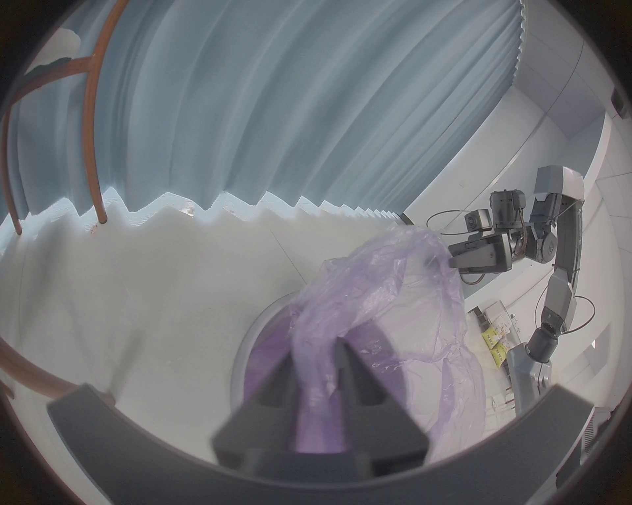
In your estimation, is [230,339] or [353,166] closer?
[230,339]

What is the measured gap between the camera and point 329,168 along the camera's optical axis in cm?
74.3

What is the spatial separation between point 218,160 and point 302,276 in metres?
0.415

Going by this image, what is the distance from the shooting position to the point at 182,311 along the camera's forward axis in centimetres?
28.7

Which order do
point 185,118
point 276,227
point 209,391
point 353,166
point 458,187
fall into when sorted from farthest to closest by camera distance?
point 458,187 > point 353,166 > point 276,227 > point 185,118 > point 209,391

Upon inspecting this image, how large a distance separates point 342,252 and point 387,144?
0.640 meters

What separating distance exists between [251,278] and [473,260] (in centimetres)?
46.4

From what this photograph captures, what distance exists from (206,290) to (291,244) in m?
0.338

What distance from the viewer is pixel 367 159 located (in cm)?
80.1

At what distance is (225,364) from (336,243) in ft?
2.114

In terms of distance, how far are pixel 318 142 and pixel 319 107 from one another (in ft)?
0.409

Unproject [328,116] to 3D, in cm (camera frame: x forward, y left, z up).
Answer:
(49.0, -4.3, 46.9)

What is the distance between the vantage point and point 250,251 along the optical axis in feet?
1.610

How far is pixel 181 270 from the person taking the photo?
0.335 metres

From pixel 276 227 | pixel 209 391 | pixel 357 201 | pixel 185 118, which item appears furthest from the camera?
pixel 357 201

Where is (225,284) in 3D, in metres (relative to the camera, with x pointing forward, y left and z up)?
(0.384, 0.220, -0.079)

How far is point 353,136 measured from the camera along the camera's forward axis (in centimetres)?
64.1

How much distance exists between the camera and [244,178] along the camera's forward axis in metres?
0.506

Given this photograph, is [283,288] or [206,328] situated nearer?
[206,328]

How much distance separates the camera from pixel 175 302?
0.287 metres

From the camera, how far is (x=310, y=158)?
0.592 m

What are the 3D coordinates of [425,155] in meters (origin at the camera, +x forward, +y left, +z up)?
(1.121, -0.886, 0.790)
